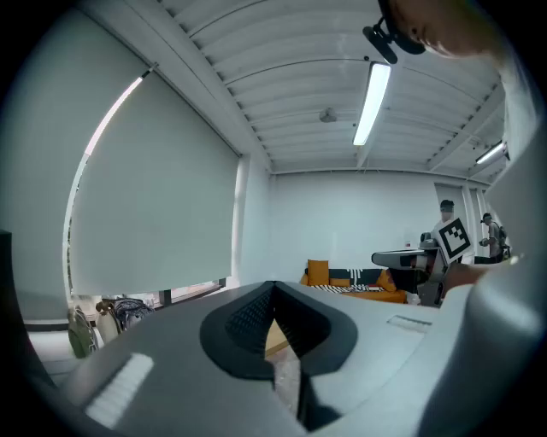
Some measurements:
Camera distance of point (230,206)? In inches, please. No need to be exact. Roughly 73 in.
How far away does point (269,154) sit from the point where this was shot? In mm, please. It's about 2621 mm away.
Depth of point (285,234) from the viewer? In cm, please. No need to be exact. The depth is 276 cm.
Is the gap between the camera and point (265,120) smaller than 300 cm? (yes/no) yes
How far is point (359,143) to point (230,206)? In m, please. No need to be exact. It comes to 2.17 m.
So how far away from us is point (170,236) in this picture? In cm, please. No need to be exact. Roughly 99 cm from the viewpoint.
